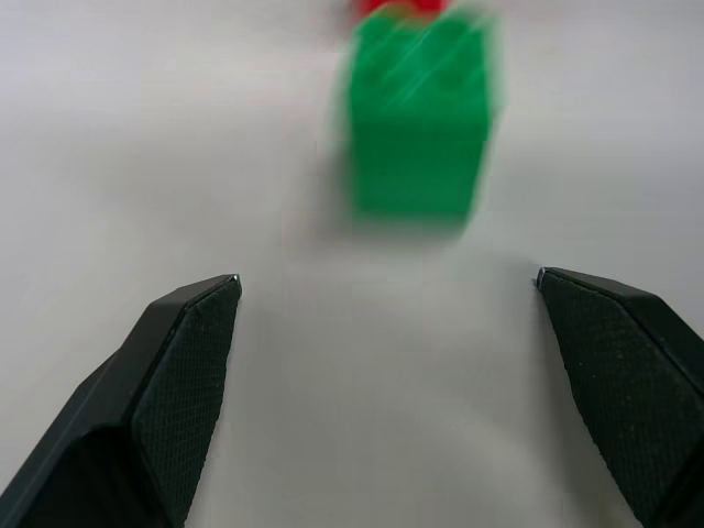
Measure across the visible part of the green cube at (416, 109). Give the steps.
Real size ≈ 2.8 cm
Endpoints: (345, 103), (493, 116)
Apparent size = sqrt((493 - 345)^2 + (116 - 103)^2) = 149 px
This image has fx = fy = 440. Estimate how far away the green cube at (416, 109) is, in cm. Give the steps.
Depth = focal length * real size / apparent size = 440 * 2.8 / 149 = 8.3 cm
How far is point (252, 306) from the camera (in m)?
0.096
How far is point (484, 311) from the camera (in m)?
0.094
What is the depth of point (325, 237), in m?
0.104
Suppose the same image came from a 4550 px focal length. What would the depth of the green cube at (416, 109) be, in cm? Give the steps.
Depth = focal length * real size / apparent size = 4550 * 2.8 / 149 = 85.5 cm
